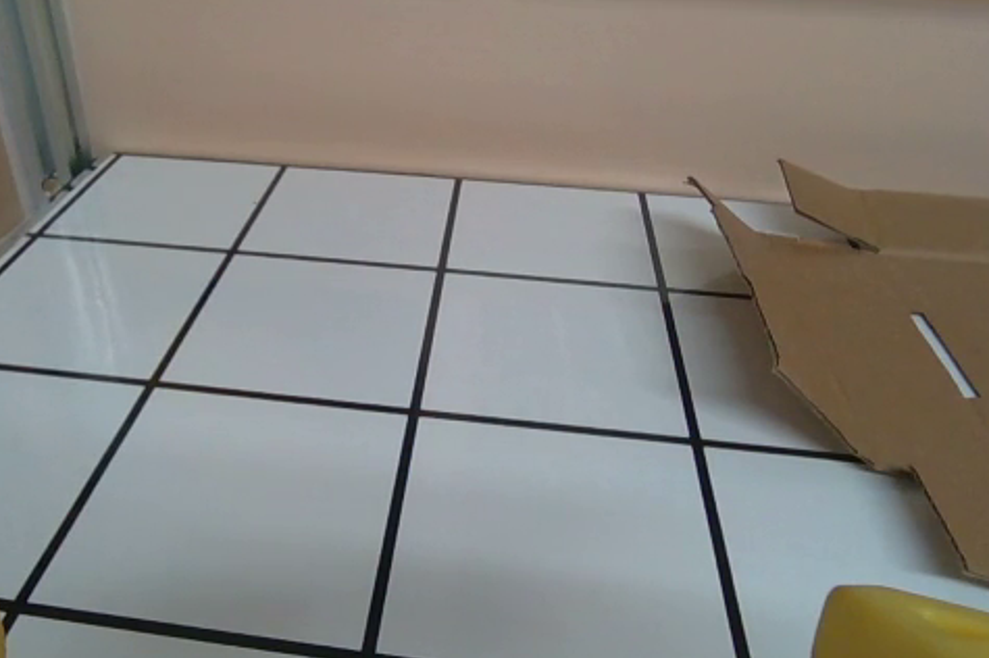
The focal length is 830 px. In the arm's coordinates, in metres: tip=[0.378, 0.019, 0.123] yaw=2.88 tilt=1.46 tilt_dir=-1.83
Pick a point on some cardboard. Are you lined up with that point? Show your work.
Cardboard: at (975, 267)
Going straight down, the gripper lands: below the picture
Error right in the picture ≈ 0.273 m
Error up in the picture ≈ 0.282 m
Picture right, in the arm's axes = (cos(yaw), sin(yaw)) = (cos(2.88), sin(2.88)) = (-0.966, 0.259)
Picture up, in the arm's axes = (-sin(yaw), cos(yaw)) = (-0.259, -0.966)
Move = error right × picture right + error up × picture up = 0.273 × (-0.966, 0.259) + 0.282 × (-0.259, -0.966) = (-0.337, -0.202) m
Target = tip + move = (0.378, 0.019) + (-0.337, -0.202) = (0.041, -0.183) m
Length of the move = √((-0.337)² + (-0.202)²) = 0.393 m
Lined up (within 0.02 m)? 0.393 ≥ 0.02, so no
